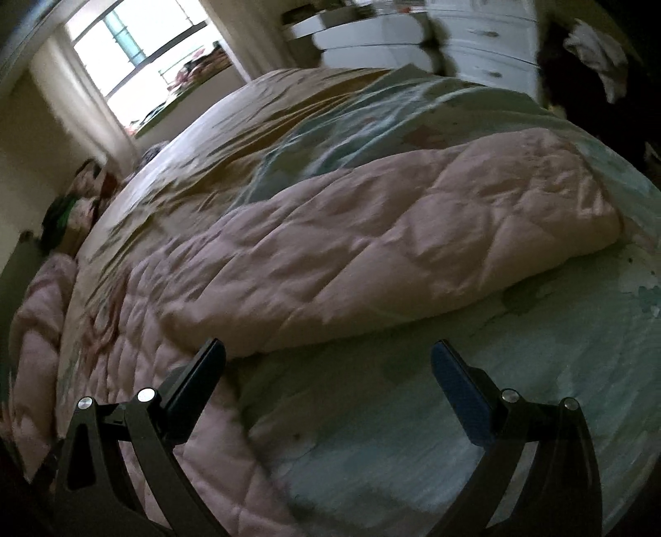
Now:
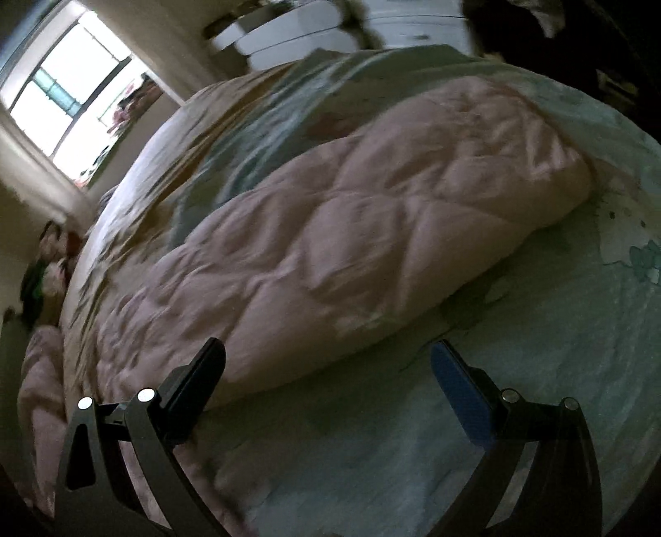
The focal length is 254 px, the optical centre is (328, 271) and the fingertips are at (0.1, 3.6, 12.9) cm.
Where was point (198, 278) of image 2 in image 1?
[297, 228]
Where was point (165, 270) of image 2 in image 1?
[252, 216]
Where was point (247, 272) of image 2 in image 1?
[351, 232]
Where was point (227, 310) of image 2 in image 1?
[329, 258]
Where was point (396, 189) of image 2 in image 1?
[486, 199]
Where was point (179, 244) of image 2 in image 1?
[264, 198]
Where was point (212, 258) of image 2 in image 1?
[313, 215]
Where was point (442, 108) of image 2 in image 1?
[523, 149]
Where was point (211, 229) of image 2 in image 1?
[312, 191]
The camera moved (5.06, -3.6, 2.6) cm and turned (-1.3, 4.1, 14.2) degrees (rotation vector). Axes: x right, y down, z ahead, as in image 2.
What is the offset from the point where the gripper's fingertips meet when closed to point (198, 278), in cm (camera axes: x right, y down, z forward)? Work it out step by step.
In image 1: (297, 228)
Lens distortion: too large to triangulate
Depth by eye ≈ 17.4 cm
Right of the camera ≈ -9.9 cm
Down from the camera ≈ 0.6 cm
From the fingertips = (right, down, depth) - fingertips = (-9.9, 0.6, 17.4) - (0.1, 3.6, 12.9) = (-10.0, -3.0, 4.5) cm
Between the fingers? no
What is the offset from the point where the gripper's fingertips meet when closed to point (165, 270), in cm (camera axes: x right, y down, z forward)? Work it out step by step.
In image 1: (252, 216)
Lens distortion: too large to triangulate
Depth by eye ≈ 20.3 cm
Right of the camera ≈ -15.4 cm
Down from the camera ≈ -0.1 cm
From the fingertips = (right, down, depth) - fingertips = (-15.4, -0.1, 20.3) - (0.1, 3.6, 12.9) = (-15.5, -3.7, 7.4) cm
Between the fingers? no
